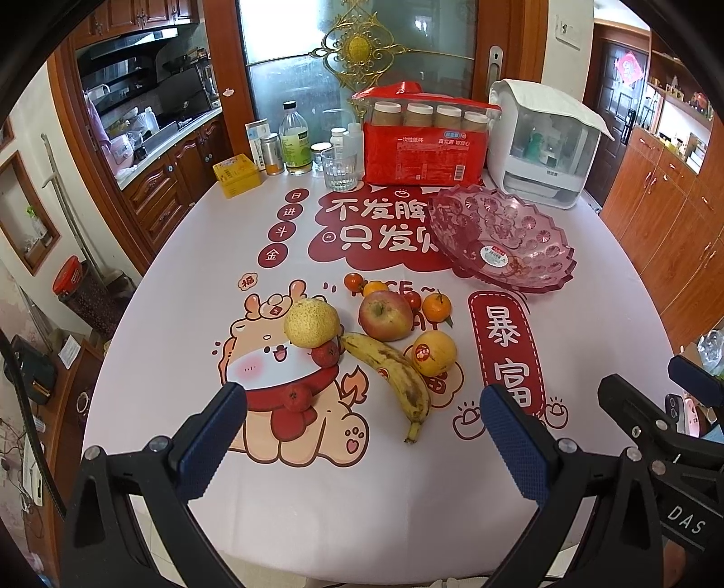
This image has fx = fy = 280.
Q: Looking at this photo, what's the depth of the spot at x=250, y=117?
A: It's about 23.5 inches away.
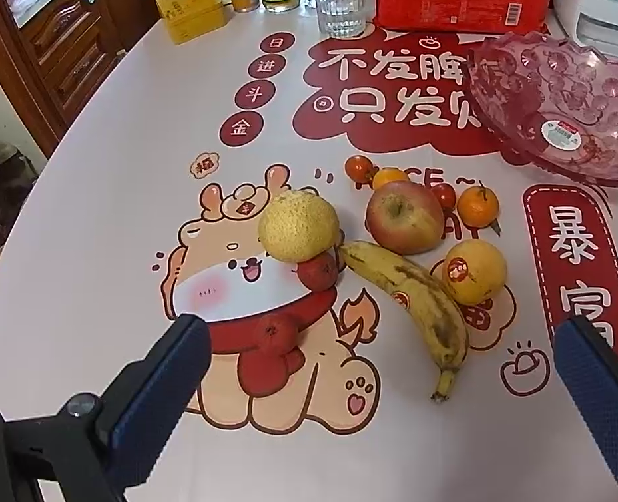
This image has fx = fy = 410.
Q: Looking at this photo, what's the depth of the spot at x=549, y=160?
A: It's about 12.2 inches away.
